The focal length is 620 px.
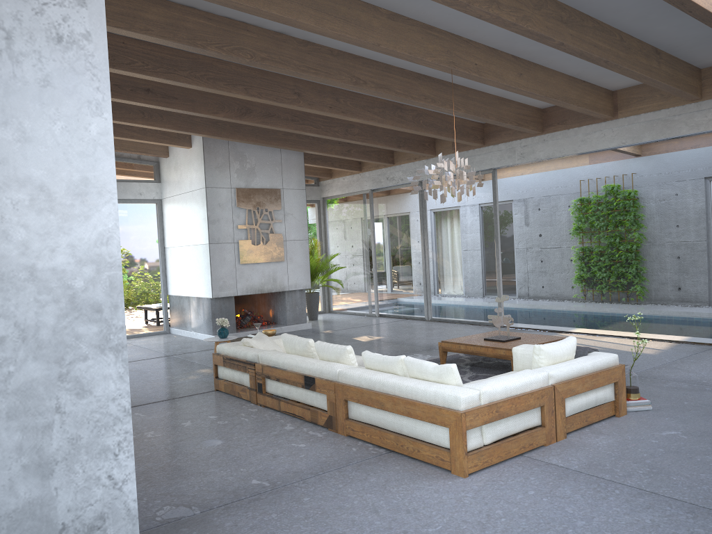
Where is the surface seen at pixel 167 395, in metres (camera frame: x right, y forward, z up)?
(-2.06, 6.76, -1.41)

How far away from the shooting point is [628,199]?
1288 cm

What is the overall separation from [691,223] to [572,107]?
551 centimetres

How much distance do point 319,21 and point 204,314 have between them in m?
6.66

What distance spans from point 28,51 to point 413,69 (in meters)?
6.75

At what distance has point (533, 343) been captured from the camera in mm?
6738

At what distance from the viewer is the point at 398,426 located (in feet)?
14.6

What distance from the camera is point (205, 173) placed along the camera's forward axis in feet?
34.8

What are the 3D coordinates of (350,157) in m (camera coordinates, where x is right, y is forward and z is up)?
(-0.10, 11.75, 2.09)

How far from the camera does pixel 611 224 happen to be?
13188 mm

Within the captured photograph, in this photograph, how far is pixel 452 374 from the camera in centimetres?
426

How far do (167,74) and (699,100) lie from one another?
656cm

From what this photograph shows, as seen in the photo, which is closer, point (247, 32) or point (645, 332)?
point (247, 32)

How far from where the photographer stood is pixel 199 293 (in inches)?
437

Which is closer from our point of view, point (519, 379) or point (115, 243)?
point (115, 243)

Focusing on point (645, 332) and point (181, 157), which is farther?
point (181, 157)

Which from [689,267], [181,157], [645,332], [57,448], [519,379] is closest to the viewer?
[57,448]

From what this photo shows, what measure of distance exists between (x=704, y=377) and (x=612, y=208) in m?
7.57

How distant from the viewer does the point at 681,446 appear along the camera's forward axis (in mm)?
4298

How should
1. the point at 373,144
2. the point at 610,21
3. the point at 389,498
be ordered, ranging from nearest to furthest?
the point at 389,498 < the point at 610,21 < the point at 373,144

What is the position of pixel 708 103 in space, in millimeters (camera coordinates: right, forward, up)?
(4402, 7693, 2034)

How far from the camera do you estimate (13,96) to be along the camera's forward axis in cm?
161

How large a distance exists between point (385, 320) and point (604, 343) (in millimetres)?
4884
